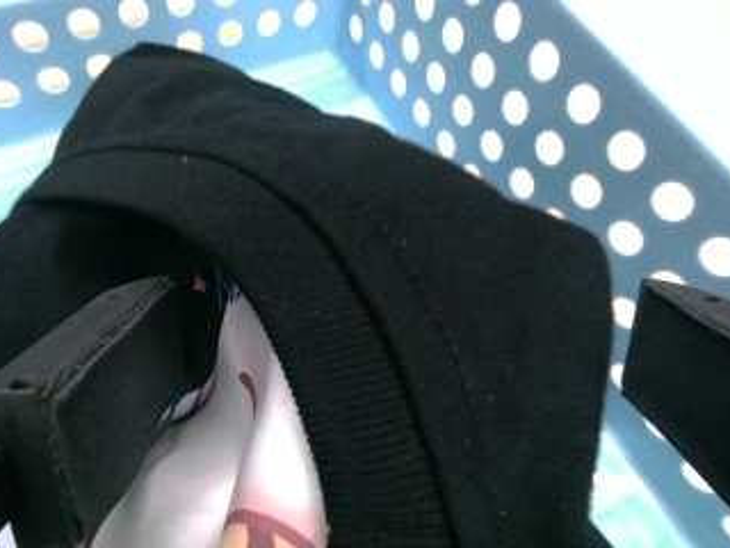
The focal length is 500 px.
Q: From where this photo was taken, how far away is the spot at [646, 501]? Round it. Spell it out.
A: Six inches
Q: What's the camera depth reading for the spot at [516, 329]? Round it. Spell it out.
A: Three inches
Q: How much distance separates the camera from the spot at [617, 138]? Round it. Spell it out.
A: Four inches
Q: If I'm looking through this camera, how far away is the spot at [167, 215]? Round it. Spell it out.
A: Three inches
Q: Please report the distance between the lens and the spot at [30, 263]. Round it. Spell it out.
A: Three inches
